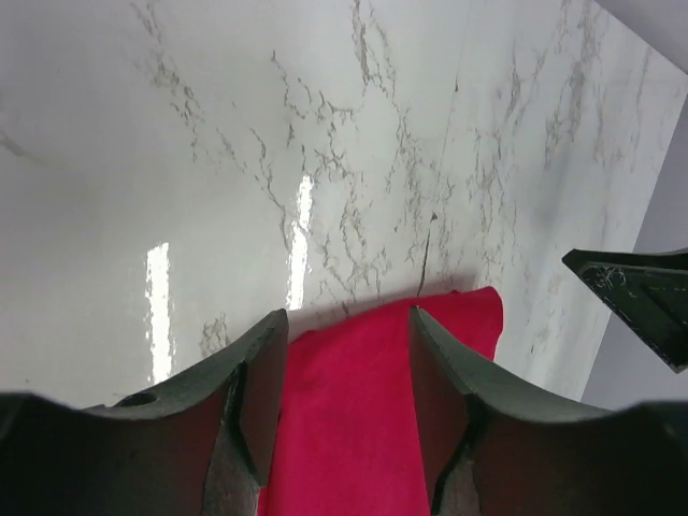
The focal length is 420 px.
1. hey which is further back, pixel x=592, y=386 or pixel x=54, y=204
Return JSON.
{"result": "pixel x=592, y=386"}
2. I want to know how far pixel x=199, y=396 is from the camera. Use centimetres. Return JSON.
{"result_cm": 7.0}
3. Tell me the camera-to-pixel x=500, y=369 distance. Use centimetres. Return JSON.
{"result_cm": 8.8}
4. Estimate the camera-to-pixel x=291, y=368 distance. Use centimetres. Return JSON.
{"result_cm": 21.5}
